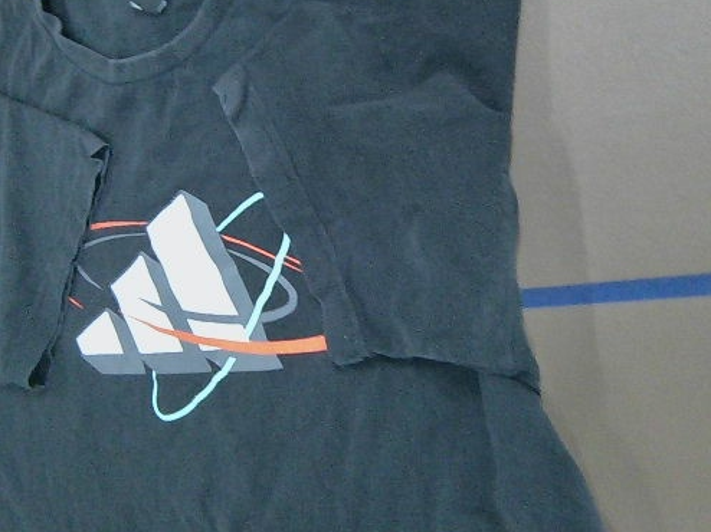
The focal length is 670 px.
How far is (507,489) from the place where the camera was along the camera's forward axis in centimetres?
31.4

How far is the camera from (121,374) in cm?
44.0

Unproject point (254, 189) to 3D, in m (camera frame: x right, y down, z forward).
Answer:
(-0.060, -0.045, 0.390)

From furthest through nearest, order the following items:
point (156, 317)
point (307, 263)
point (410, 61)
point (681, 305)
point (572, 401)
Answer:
point (156, 317) > point (307, 263) > point (410, 61) > point (572, 401) > point (681, 305)

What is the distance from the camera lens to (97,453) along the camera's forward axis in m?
0.45

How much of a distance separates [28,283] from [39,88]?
141mm

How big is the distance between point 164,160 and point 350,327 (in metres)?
0.17

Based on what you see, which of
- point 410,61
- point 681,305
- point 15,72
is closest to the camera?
point 681,305

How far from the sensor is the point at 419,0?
33.8cm

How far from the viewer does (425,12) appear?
33.6 centimetres

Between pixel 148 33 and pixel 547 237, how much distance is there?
28.4 cm

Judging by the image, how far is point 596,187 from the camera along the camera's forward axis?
1.008 ft

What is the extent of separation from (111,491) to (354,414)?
0.20m

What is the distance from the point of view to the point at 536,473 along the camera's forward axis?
0.30m

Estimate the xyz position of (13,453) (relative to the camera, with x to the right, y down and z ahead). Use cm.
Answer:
(-25.2, 13.9, 48.9)

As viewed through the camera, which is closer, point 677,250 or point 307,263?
point 677,250

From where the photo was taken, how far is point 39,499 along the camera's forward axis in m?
0.48

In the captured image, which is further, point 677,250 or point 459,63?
point 459,63

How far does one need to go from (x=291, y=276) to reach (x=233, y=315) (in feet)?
0.15

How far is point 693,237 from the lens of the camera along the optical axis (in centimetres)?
29.0

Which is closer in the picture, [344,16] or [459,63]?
[459,63]

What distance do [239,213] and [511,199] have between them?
165mm

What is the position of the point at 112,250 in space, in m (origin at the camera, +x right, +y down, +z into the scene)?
(-0.162, -0.010, 0.442)
